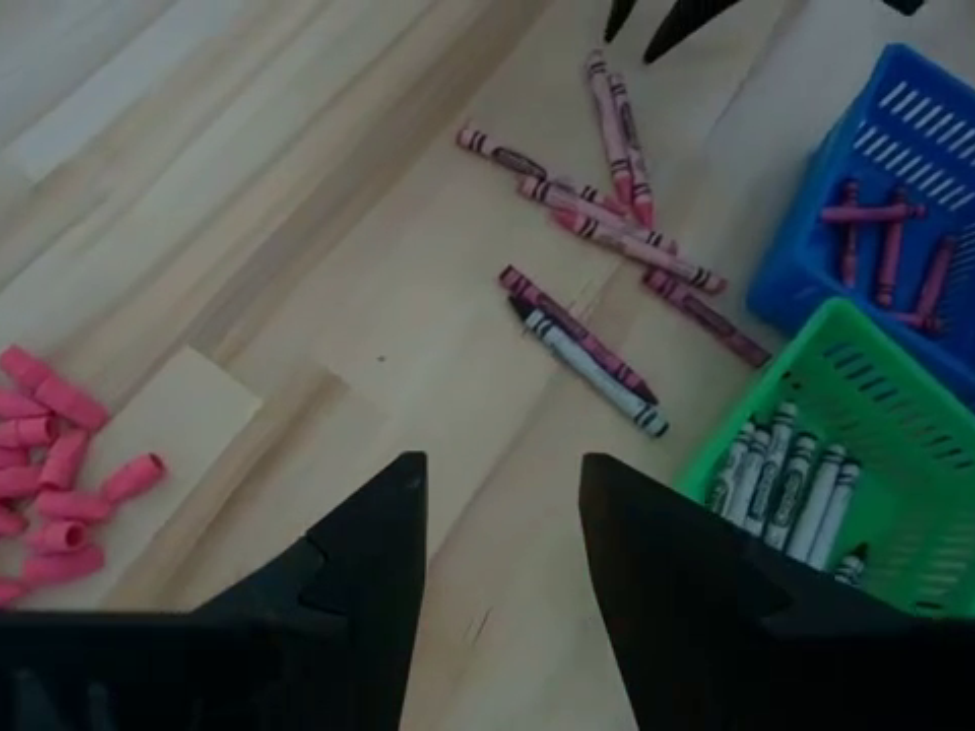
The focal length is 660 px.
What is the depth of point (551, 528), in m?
0.276
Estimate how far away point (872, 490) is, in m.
0.302
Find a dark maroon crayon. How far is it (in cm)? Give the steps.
Pixel: (518, 285)
Opposite edges: (503, 272), (656, 398)
Apparent size = √((656 − 503)² + (398 − 272)²) = 198 px
Physical size ≈ 9.0 cm
Depth = focal length × physical size / apparent size = 660 × 9.0 / 198 = 30.0 cm
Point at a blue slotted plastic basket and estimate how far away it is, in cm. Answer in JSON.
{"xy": [925, 139], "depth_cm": 34.2}
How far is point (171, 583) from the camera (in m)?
0.244
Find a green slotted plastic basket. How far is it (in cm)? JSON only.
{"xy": [947, 498], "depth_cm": 28.2}
